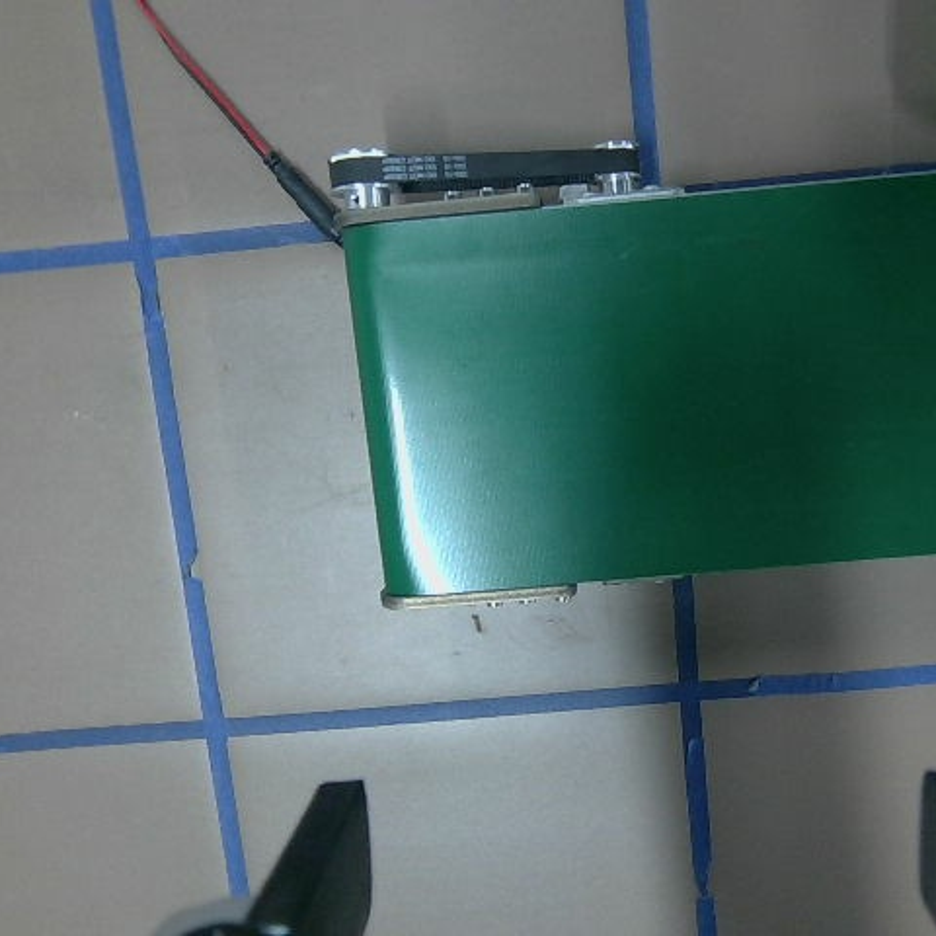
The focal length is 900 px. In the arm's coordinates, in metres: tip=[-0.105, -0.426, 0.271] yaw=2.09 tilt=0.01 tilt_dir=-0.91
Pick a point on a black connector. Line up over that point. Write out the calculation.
Black connector: pixel (312, 199)
Spot straight below the gripper: (608, 555)
Error right in the image ≈ -0.130 m
Error up in the image ≈ 0.154 m
Image right, in the arm's axes = (cos(yaw), sin(yaw)) = (cos(2.09), sin(2.09)) = (-0.496, 0.868)
Image up, in the arm's axes = (-sin(yaw), cos(yaw)) = (-0.868, -0.496)
Move = error right * image right + error up * image up = -0.130 * (-0.496, 0.868) + 0.154 * (-0.868, -0.496) = (-0.069, -0.189) m
New position = tip + move = (-0.105, -0.426) + (-0.069, -0.189) = (-0.174, -0.615) m
Length of the move = sqrt((-0.069)^2 + (-0.189)^2) = 0.201 m
Lined up before the move (within 0.02 m)? 0.201 >= 0.02, so no
